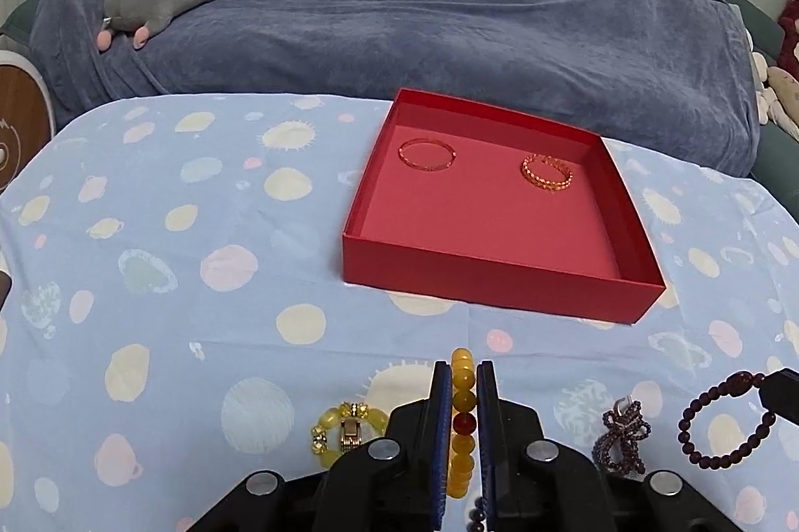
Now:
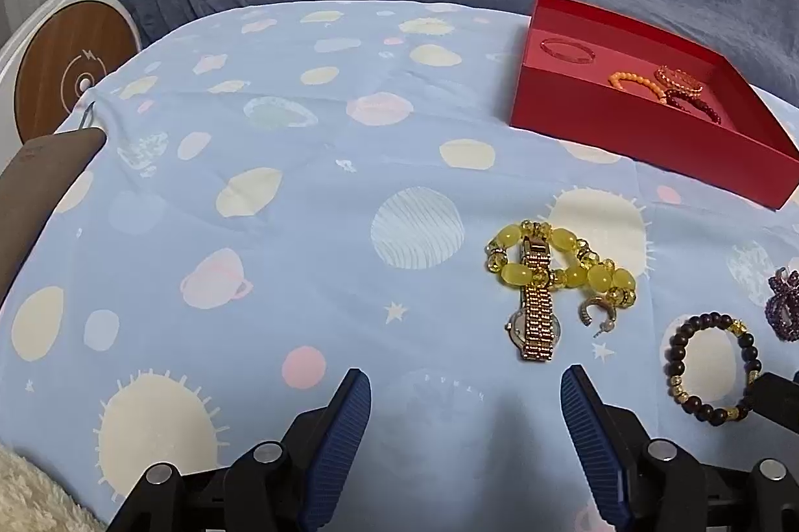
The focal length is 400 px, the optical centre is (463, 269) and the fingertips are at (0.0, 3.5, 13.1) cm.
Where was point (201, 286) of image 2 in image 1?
[107, 465]
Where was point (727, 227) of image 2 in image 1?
[556, 373]
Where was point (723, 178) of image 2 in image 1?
[568, 307]
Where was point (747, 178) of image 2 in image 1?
[595, 304]
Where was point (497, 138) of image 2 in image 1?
[330, 300]
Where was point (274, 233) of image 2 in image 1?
[150, 422]
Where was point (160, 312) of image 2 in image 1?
[84, 484]
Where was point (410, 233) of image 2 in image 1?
[250, 421]
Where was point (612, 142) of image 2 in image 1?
[444, 290]
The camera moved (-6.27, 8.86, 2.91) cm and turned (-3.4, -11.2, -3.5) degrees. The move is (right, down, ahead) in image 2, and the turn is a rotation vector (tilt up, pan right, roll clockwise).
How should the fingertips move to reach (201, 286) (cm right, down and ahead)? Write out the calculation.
Same point in image 1: (107, 465)
Lens distortion: too large to triangulate
Depth by eye ≈ 16.5 cm
Right of the camera ≈ -12.8 cm
Down from the camera ≈ 0.8 cm
Offset = (right, down, depth) - fingertips = (-12.8, 0.8, 16.5) - (0.0, 3.5, 13.1) = (-12.8, -2.7, 3.4) cm
Between the fingers? no
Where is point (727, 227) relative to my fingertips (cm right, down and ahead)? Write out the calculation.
Same point in image 1: (556, 373)
Lens distortion: too large to triangulate
Depth by eye ≈ 22.2 cm
Right of the camera ≈ 17.5 cm
Down from the camera ≈ -2.7 cm
Offset = (right, down, depth) - fingertips = (17.5, -2.7, 22.2) - (0.0, 3.5, 13.1) = (17.5, -6.2, 9.1) cm
Between the fingers? no
